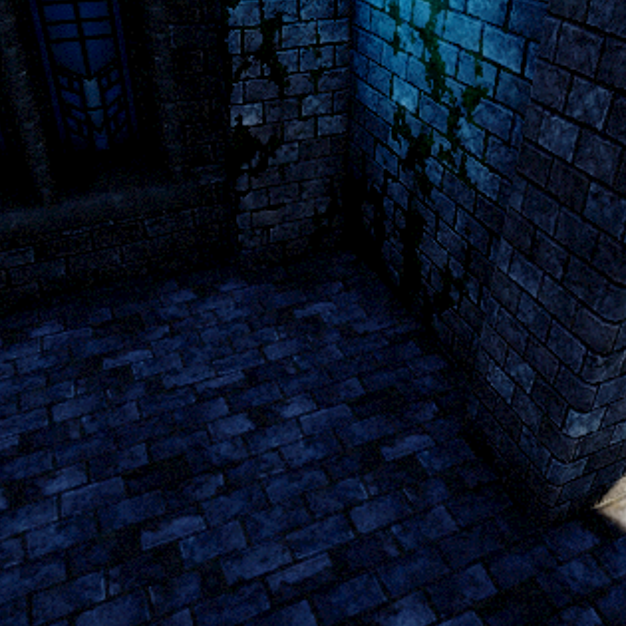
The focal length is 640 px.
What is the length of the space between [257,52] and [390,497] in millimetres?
3147

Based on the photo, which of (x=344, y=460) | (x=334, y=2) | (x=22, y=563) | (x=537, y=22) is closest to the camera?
(x=537, y=22)

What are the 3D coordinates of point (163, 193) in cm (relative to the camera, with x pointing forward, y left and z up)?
(502, 119, 97)

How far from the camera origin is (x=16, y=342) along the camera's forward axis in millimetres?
4886

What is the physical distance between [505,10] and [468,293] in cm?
181

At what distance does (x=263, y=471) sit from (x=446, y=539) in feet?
3.71

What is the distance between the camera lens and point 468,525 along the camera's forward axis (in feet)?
12.2

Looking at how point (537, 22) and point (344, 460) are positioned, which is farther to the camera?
point (344, 460)

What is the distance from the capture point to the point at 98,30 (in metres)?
4.54

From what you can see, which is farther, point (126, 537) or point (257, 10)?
point (257, 10)

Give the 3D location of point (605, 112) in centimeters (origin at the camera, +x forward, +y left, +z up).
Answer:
(245, -116, 80)

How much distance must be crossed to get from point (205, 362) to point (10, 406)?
132 centimetres

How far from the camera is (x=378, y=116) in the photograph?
4.80 meters

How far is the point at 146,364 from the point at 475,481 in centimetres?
242

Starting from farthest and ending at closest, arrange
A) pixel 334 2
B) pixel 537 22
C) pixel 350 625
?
pixel 334 2 > pixel 350 625 > pixel 537 22

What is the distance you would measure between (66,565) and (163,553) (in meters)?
0.51

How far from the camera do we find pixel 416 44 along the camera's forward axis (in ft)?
13.3

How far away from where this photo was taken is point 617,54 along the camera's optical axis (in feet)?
7.60

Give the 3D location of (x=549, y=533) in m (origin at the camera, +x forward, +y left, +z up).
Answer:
(3.69, -1.33, -1.21)

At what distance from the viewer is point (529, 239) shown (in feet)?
10.1

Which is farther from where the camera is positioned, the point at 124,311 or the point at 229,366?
the point at 124,311

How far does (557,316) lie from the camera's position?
120 inches

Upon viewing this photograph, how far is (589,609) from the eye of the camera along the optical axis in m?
3.37
